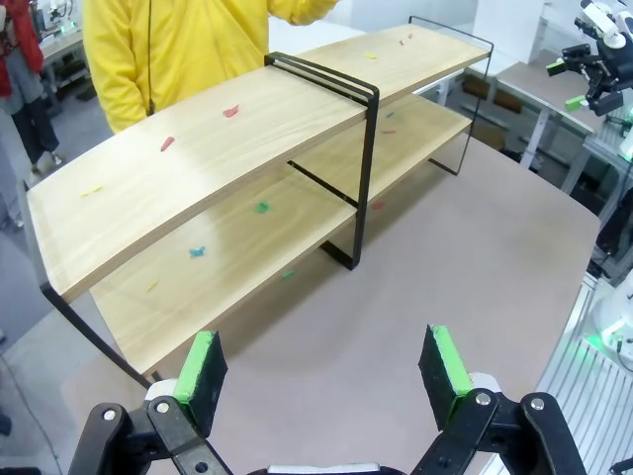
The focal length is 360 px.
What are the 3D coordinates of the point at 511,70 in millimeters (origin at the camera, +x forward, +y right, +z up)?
(1235, 868, 744)

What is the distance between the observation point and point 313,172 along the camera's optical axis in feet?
2.289

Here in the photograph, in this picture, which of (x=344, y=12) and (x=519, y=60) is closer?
(x=519, y=60)

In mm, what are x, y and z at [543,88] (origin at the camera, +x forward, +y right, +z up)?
(1143, 957, 638)

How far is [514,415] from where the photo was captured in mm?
84

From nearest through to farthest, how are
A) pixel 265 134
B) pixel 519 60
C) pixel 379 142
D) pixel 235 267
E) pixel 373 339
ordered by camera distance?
pixel 265 134, pixel 235 267, pixel 373 339, pixel 379 142, pixel 519 60

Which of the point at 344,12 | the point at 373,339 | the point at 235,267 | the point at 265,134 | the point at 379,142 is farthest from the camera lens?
the point at 344,12

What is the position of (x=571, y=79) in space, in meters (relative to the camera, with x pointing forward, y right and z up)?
(1.289, 1.291, 0.813)

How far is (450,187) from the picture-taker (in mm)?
965

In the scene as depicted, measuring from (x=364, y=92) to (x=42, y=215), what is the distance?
0.437 metres

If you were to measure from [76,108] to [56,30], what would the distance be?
3.333 ft

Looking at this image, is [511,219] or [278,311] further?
[511,219]

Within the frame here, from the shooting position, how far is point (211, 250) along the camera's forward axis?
55.1 cm

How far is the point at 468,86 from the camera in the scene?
1720 millimetres

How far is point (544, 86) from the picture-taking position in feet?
3.803

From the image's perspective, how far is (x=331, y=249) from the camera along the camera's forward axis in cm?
76.2

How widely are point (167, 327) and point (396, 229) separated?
0.572 meters

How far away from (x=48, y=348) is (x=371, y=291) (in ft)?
5.023

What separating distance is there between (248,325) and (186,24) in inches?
23.97

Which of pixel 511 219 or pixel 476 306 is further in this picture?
pixel 511 219

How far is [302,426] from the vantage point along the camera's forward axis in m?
0.512

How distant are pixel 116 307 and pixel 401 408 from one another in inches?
18.60

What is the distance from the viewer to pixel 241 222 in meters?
0.597
